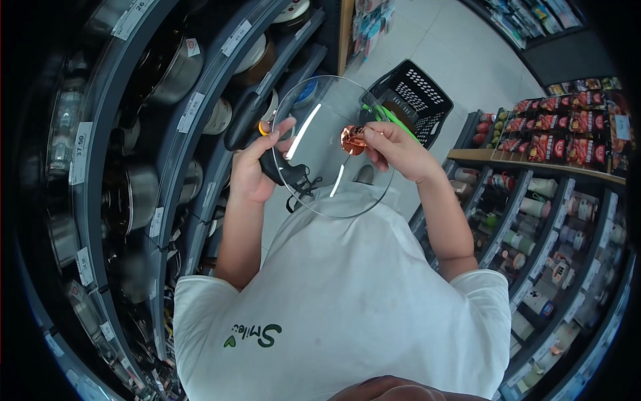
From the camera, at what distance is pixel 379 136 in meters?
0.270

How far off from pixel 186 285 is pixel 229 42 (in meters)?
0.500

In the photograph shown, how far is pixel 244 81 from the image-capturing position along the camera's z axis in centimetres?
58.5

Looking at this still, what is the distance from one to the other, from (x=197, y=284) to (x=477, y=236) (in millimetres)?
1183

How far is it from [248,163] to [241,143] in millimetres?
36

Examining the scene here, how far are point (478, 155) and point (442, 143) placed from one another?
1.308ft

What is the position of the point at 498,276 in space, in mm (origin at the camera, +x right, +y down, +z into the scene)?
(277, 122, 231)

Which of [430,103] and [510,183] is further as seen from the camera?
[430,103]

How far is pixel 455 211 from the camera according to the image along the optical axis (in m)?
0.306

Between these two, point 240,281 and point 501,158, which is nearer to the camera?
point 240,281

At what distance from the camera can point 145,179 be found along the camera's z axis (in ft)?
1.191

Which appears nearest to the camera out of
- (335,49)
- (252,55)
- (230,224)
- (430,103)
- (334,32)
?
(230,224)

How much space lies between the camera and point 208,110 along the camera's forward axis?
39.8 centimetres

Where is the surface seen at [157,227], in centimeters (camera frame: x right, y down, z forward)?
(-47.9, 7.2, 42.3)

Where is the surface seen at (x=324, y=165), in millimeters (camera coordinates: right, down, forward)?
(-31, -269, 1528)

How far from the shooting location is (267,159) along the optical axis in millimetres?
297

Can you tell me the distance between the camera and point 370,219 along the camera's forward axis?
0.370 m

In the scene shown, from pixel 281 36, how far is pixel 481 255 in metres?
1.225

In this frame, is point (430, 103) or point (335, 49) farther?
point (430, 103)

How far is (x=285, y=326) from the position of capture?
0.627 ft

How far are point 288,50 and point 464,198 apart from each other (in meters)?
1.237

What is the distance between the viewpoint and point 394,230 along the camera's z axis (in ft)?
1.217

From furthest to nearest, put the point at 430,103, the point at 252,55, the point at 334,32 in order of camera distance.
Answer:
the point at 430,103, the point at 334,32, the point at 252,55
